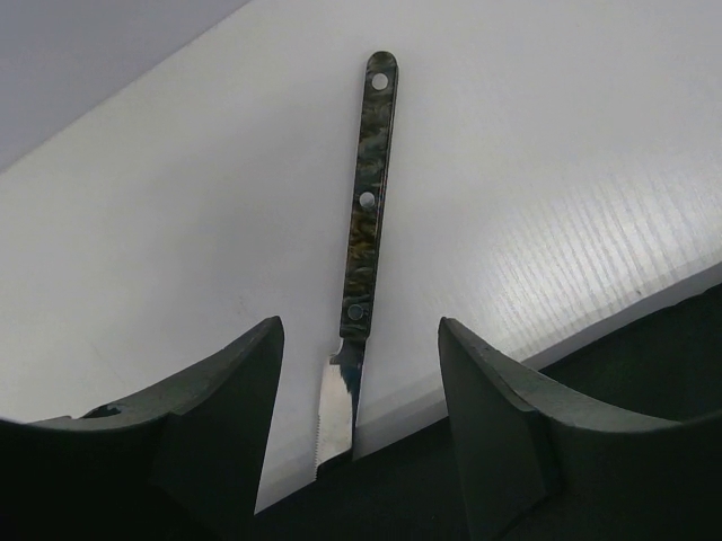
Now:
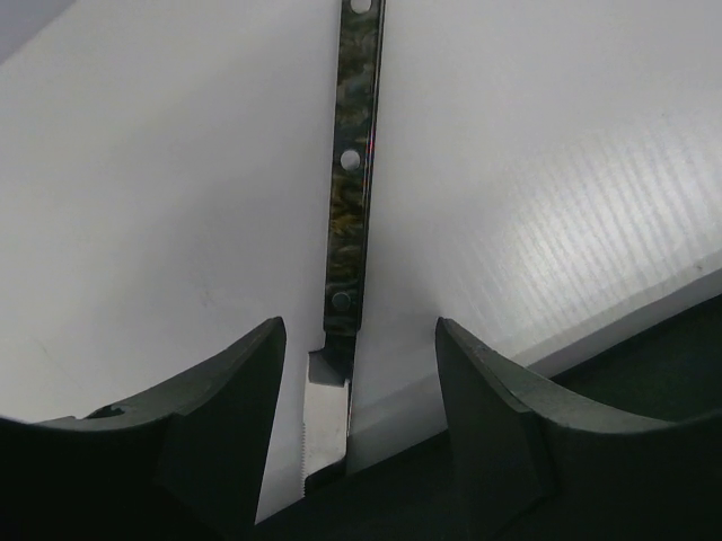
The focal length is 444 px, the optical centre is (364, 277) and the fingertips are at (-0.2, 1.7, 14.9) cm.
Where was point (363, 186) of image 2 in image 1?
[376, 220]
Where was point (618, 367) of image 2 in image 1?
[575, 369]
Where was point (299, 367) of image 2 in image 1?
[316, 367]
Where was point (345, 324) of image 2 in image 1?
[357, 330]
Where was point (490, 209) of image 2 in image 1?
[476, 241]
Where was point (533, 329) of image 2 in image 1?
[509, 339]
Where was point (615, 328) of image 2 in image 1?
[574, 339]
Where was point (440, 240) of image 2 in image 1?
[436, 265]
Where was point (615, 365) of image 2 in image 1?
[573, 368]
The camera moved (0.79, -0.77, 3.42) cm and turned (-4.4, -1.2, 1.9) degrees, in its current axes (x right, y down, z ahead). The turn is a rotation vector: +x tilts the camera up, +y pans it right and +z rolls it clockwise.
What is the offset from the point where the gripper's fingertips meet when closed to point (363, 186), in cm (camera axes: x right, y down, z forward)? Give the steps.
Match in image 1: (376, 220)
Lens distortion: small
With the camera's turn undone = (376, 220) rotated by (4.4, 1.2, -1.9) degrees = (383, 184)
Disparity in x = 383 − 363 = 20 px
Pixels from centre = 383 − 364 = 19 px
Depth = (focal length × move right − pixels from centre × move ahead) / disparity = (444 × 0.79 − 19 × 3.42) / 20 = (350.76 − 64.98) / 20 = 285.78 / 20 = 14.3 cm
Right of the camera = (x − centre x) × depth / focal length = (363 − 364) × 14.3 / 444 = 0.0 cm
Down from the camera = (y − centre y) × depth / focal length = (186 − 277) × 14.3 / 444 = -2.9 cm
From the fingertips = (right, down, depth) − fingertips = (0.0, -2.9, 14.3) − (-0.2, 1.7, 14.9) = (0.2, -4.6, -0.6) cm
Between the fingers? no
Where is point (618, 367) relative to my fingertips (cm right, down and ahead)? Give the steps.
Match in image 1: (575, 369)
Lens distortion: small
With the camera's turn undone = (575, 369) rotated by (4.4, 1.2, -1.9) degrees = (586, 328)
Disparity in y = 328 − 367 = -39 px
Pixels from centre = 328 − 277 = 51 px
Depth = (focal length × move down − pixels from centre × move ahead) / disparity = (444 × (-0.77) − 51 × 3.42) / (-39) = (-341.88 − 174.42) / (-39) = -516.3 / (-39) = 13.2 cm
Right of the camera ≈ 7.7 cm
Down from the camera ≈ 2.7 cm
From the fingertips = (right, down, depth) − fingertips = (7.7, 2.7, 13.2) − (-0.2, 1.7, 14.9) = (7.9, 1.0, -1.7) cm
Between the fingers? no
